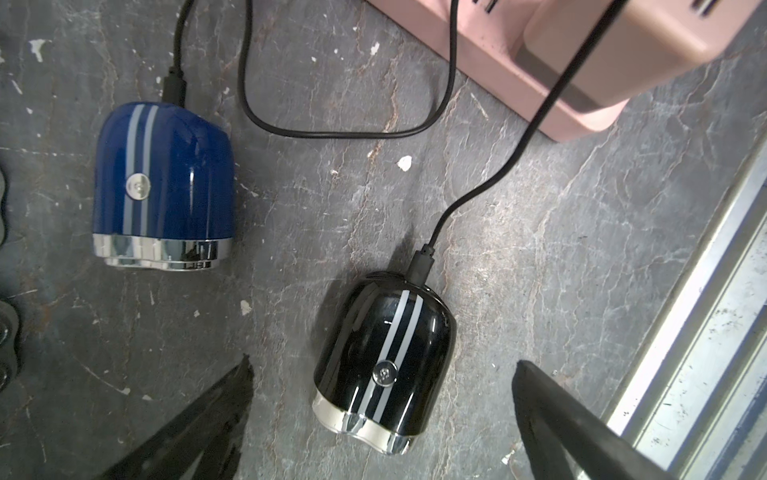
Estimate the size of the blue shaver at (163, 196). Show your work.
Real size ≈ 6.6 cm
Edge pixels: (161, 269), (167, 103)
Size in the image = sqrt((167 - 161)^2 + (269 - 103)^2) = 166 px
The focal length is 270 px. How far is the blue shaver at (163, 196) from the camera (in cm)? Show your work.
Depth = focal length * real size / size in the image = 270 * 6.6 / 166 = 10.7 cm
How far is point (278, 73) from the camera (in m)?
0.135
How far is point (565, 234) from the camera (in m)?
0.136
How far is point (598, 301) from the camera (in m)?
0.138
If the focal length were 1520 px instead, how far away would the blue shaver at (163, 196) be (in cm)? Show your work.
Depth = focal length * real size / size in the image = 1520 * 6.6 / 166 = 60.4 cm
